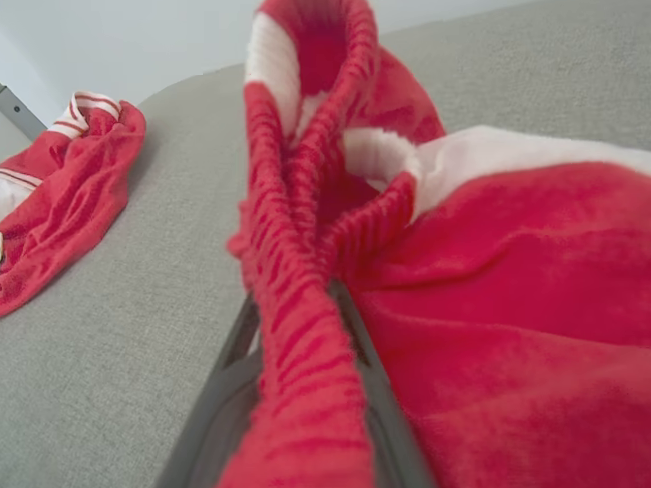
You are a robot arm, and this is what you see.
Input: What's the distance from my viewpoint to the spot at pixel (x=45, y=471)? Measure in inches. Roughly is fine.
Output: 9 in
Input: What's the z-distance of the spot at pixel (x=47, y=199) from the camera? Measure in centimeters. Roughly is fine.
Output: 39 cm
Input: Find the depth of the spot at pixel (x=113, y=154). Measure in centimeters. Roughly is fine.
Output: 40 cm
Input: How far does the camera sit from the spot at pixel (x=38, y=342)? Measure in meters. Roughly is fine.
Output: 0.31 m
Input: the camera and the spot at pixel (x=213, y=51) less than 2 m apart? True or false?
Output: true
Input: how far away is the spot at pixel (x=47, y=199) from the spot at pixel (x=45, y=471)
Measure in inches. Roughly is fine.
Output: 9 in
